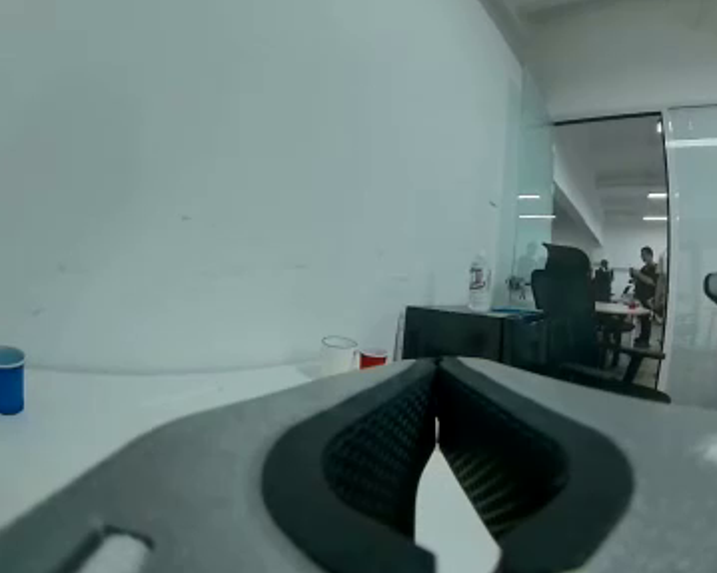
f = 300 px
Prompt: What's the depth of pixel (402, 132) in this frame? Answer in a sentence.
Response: It's 91.4 cm away.

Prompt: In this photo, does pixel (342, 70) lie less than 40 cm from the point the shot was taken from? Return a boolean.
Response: false

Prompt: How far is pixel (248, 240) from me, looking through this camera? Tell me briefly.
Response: Approximately 68.0 cm.

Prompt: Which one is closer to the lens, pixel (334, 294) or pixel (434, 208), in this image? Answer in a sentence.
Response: It's pixel (334, 294).

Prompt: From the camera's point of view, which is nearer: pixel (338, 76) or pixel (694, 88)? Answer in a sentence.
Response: Pixel (338, 76) is closest.

